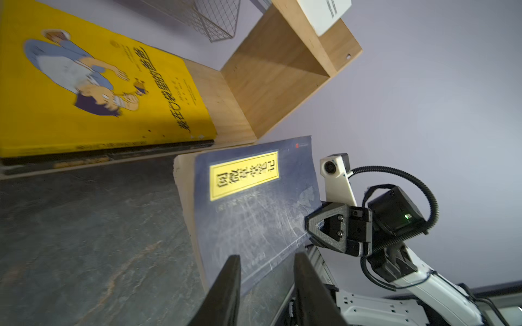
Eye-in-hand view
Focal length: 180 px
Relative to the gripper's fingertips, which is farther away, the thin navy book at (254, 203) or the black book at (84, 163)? the black book
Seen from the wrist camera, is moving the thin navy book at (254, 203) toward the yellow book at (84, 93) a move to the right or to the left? left
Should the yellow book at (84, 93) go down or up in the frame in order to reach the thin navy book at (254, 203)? down
